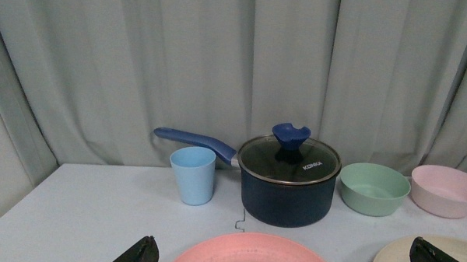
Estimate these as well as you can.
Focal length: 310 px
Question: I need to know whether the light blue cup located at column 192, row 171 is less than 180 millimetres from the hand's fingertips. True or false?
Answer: False

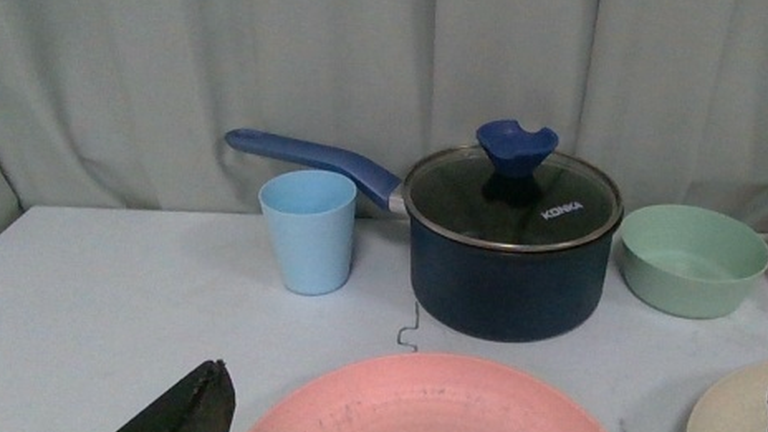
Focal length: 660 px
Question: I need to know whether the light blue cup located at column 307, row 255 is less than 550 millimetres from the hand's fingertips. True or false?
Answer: True

